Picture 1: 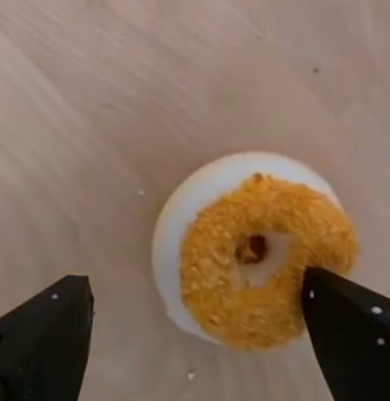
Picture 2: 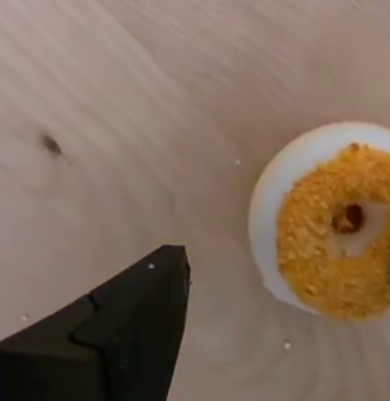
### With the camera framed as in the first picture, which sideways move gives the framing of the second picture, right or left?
left

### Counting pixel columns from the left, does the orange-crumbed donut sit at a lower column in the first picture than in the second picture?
yes

